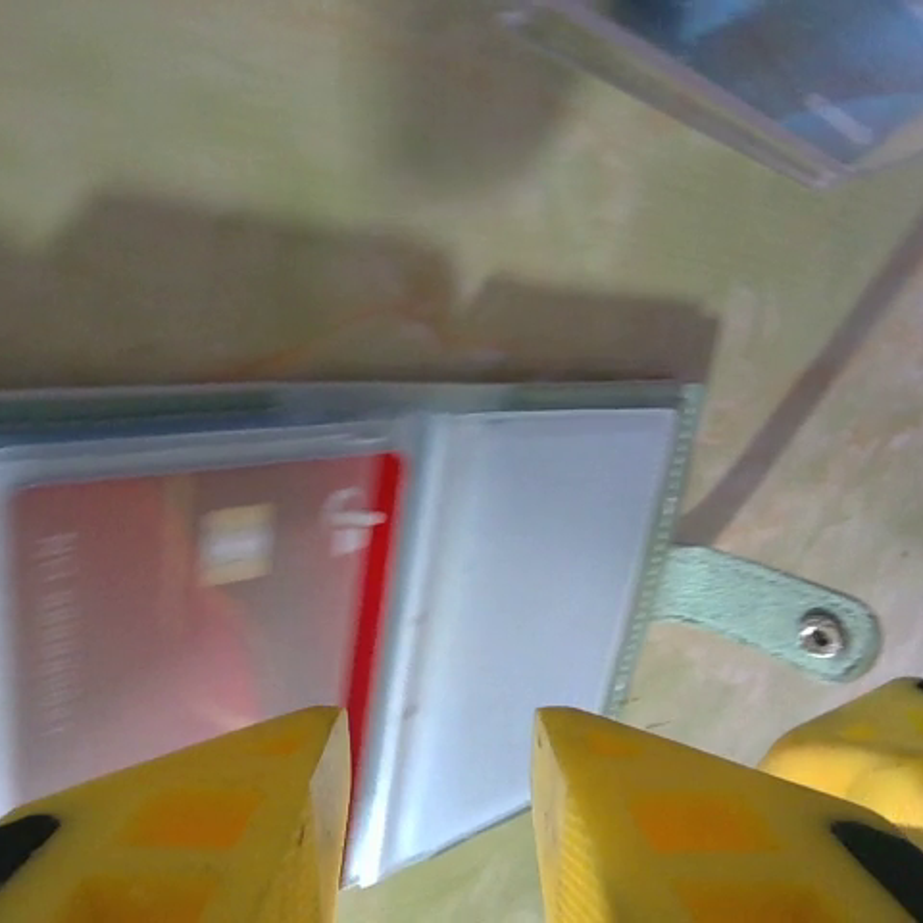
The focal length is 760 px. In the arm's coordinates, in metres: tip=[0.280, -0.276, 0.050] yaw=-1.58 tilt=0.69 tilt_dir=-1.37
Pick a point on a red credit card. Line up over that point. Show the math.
Red credit card: at (181, 577)
Where the gripper would land: (333, 608)
Gap right in the picture ≈ -0.022 m
Gap up in the picture ≈ 0.014 m
Picture right, in the arm's axes = (cos(yaw), sin(yaw)) = (cos(-1.58), sin(-1.58)) = (-0.009, -1.000)
Picture up, in the arm's axes = (-sin(yaw), cos(yaw)) = (1.000, -0.009)
Move = gap right × picture right + gap up × picture up = -0.022 × (-0.009, -1.000) + 0.014 × (1.000, -0.009) = (0.014, 0.022) m
New position = tip + move = (0.280, -0.276) + (0.014, 0.022) = (0.294, -0.254) m
Length of the move = √(0.014² + 0.022²) = 0.026 m
Lined up before moving (within 0.02 m)? 0.026 ≥ 0.02, so no
